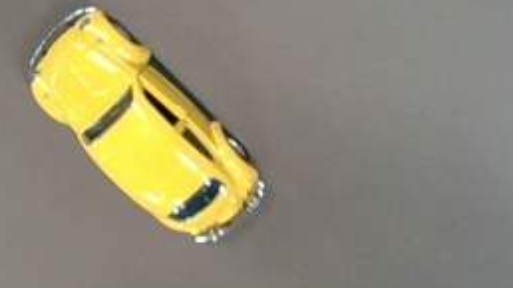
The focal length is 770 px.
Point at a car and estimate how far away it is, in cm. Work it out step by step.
Pixel: (98, 82)
Edges: (101, 169), (185, 87)
Size in the image = √((185 − 101)² + (169 − 87)²) = 117 px
True size ≈ 5.1 cm
Distance = focal length × true size / size in the image = 770 × 5.1 / 117 = 33.6 cm
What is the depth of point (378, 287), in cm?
34.1
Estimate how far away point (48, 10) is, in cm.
32.9
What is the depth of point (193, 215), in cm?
31.7
